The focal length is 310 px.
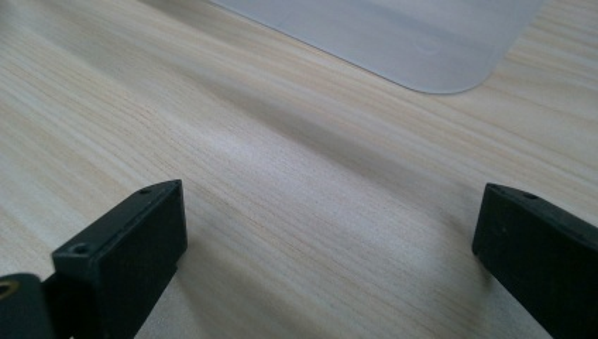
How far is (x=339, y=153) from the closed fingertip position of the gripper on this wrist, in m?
0.01

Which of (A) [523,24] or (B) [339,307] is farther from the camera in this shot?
(A) [523,24]

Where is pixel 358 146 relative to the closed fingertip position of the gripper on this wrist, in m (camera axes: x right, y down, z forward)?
(0.014, -0.015, 0.002)

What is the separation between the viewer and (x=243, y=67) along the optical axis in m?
0.13

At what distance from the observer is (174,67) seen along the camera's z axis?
0.13 meters

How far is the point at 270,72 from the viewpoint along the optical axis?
132 mm

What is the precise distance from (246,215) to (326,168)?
32 mm

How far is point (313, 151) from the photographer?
11.3cm

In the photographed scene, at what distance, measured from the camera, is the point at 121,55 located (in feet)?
0.45

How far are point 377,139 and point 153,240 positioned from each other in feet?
0.27

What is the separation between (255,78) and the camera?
13.0cm

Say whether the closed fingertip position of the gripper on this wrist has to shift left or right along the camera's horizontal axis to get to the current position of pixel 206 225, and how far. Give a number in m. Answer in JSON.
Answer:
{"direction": "left", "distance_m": 0.039}

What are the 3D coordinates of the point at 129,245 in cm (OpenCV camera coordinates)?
(-3.4, 1.5, 6.1)

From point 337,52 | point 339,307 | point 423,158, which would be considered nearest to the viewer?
point 339,307

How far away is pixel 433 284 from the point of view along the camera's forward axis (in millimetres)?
91

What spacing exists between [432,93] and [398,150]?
0.03m

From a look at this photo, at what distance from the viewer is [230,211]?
10.2cm

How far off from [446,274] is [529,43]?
0.12m

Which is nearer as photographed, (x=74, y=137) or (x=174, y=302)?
(x=174, y=302)

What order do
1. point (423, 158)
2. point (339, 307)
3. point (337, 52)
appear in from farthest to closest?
point (337, 52), point (423, 158), point (339, 307)

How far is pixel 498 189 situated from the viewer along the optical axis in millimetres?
76

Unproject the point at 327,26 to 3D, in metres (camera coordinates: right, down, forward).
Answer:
(0.014, -0.068, 0.146)

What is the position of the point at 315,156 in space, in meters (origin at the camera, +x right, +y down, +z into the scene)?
(0.006, -0.005, 0.112)

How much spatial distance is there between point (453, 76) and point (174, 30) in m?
0.13

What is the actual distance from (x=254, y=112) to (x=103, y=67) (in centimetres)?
7.3

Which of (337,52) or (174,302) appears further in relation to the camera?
(337,52)

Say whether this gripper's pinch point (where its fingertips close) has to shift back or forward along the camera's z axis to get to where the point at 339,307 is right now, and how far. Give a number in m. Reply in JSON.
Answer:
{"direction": "back", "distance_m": 0.024}
